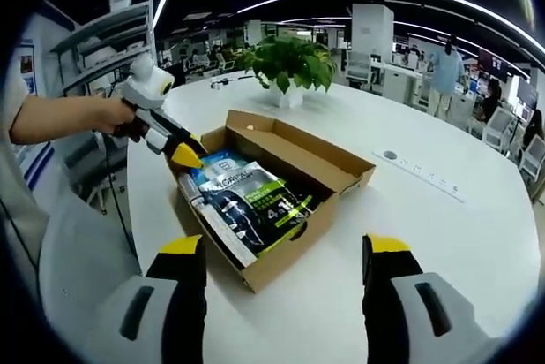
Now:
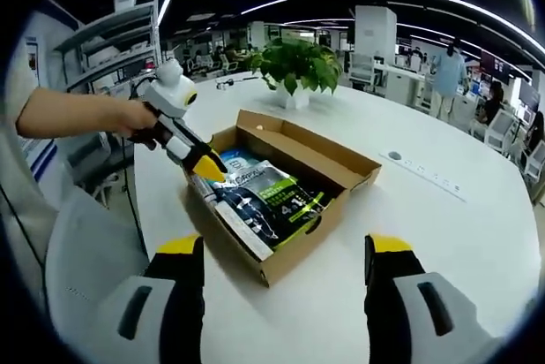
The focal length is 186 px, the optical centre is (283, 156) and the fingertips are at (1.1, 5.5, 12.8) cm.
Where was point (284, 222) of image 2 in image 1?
[269, 227]
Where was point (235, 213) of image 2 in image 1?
[220, 217]
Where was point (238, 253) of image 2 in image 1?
[223, 258]
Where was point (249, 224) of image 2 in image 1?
[233, 229]
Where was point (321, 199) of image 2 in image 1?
[309, 202]
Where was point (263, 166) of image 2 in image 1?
[251, 168]
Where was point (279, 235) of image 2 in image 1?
[265, 241]
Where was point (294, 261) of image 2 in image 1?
[279, 267]
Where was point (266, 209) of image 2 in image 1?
[252, 213]
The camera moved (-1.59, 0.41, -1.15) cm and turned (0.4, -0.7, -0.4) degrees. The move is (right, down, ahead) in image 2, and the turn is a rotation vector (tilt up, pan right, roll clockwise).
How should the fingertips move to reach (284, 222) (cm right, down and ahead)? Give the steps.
Same point in image 1: (269, 227)
Lens distortion: small
Corrected for the turn = (269, 227) rotated by (-0.4, 0.7, 0.4) degrees = (271, 228)
Shift in x = 271 - 284 = -13 px
Pixels from centre = 271 - 283 = -12 px
Depth = (focal length · move right - pixels from centre · move ahead) / shift = (186 · (-1.59) - (-12) · (-1.15)) / (-13) = (-295.74 - 13.8) / (-13) = -309.54 / (-13) = 23.8 cm
Right of the camera ≈ 0.2 cm
Down from the camera ≈ 8.7 cm
From the fingertips = (right, down, depth) - fingertips = (0.2, 8.7, 23.8) - (1.1, 5.5, 12.8) = (-0.9, 3.2, 11.0) cm
Between the fingers? no
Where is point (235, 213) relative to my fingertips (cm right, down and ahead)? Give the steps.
Same point in image 1: (220, 217)
Lens distortion: too large to triangulate
Depth ≈ 24.0 cm
Right of the camera ≈ -6.5 cm
Down from the camera ≈ 7.7 cm
From the fingertips = (right, down, depth) - fingertips = (-6.5, 7.7, 24.0) - (1.1, 5.5, 12.8) = (-7.6, 2.2, 11.2) cm
Between the fingers? no
